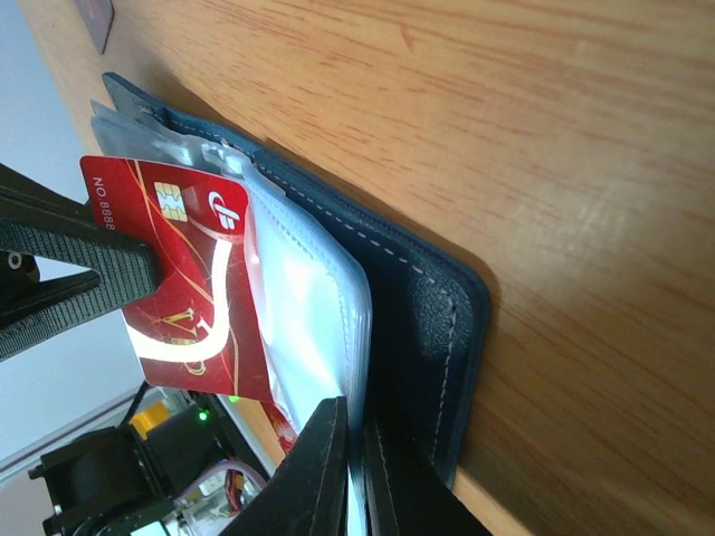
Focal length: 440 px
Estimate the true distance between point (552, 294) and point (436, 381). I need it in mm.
29 mm
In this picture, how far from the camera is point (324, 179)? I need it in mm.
78 mm
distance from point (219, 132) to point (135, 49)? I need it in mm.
62 mm
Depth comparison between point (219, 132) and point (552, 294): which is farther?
point (219, 132)
